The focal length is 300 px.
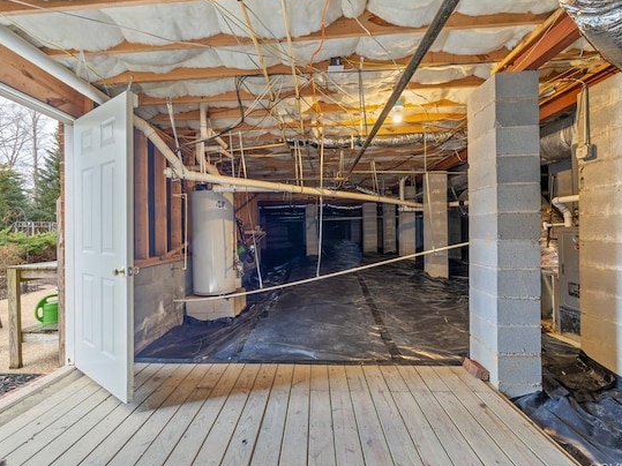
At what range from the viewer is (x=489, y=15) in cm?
172

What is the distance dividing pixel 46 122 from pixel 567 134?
41.6 ft

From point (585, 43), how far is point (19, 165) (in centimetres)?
1244

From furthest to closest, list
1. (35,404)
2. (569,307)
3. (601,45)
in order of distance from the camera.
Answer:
1. (569,307)
2. (35,404)
3. (601,45)

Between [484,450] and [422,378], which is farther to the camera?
[422,378]

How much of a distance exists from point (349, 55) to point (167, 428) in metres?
2.47

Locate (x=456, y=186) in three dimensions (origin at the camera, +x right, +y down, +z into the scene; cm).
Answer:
(273, -88, 597)

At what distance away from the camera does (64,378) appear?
1.96 meters

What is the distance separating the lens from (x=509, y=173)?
6.71ft

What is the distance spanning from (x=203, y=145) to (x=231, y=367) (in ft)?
7.41

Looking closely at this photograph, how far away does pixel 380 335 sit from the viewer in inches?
121

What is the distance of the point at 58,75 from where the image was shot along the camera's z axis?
178 centimetres

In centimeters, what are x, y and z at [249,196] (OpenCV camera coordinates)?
(-142, -83, 687)

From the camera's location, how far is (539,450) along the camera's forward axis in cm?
146

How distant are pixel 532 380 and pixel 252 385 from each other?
70.2 inches

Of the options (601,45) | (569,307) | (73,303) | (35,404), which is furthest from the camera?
(569,307)

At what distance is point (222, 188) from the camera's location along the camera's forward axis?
371 cm

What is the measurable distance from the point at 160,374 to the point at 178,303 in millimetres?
1546

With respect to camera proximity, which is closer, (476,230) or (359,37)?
(359,37)

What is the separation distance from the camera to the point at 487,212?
2.13 metres

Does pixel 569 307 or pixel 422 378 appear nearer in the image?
pixel 422 378

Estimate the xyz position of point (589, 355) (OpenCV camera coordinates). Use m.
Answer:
(2.09, 0.93, 2.43)

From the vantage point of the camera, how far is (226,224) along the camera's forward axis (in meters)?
3.92
